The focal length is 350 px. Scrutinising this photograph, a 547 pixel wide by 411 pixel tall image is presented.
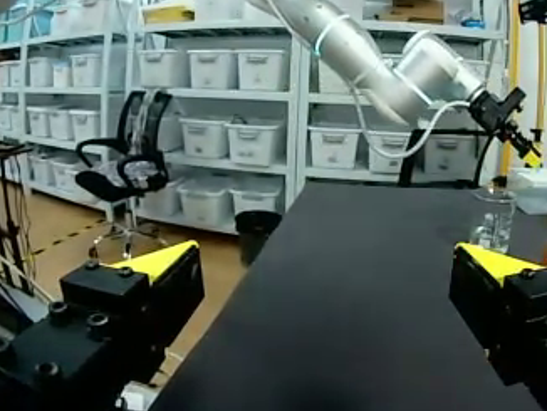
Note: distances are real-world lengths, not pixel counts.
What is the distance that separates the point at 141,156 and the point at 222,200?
0.604 metres

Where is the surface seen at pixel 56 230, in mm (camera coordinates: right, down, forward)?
(-1556, 268, 2201)

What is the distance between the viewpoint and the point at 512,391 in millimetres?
192

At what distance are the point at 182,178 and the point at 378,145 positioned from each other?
1.349 meters

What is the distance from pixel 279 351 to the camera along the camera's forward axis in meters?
0.276

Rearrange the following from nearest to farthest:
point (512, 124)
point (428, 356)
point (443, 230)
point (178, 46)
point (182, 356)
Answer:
1. point (428, 356)
2. point (443, 230)
3. point (512, 124)
4. point (182, 356)
5. point (178, 46)

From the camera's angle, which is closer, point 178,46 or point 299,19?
point 299,19

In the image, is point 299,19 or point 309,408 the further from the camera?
point 299,19

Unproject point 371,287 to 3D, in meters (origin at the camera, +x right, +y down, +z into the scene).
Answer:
(0.103, 0.093, 0.370)

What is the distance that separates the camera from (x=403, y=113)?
602 mm

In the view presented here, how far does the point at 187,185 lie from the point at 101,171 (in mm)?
592

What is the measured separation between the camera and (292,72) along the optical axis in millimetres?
1851

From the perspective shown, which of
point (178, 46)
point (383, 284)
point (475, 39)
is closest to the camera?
point (383, 284)

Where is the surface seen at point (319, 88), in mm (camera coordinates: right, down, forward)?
(252, -651, 1879)

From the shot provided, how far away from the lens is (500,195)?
16.07 inches

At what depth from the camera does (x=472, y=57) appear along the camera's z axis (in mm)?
1885

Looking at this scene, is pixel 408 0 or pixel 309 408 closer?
pixel 309 408

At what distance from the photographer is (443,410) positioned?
19.5cm

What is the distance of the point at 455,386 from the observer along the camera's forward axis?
214mm

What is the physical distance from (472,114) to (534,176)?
184 millimetres

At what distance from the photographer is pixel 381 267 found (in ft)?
1.354

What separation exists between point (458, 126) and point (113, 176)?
2.134m

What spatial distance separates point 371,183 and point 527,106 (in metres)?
1.317
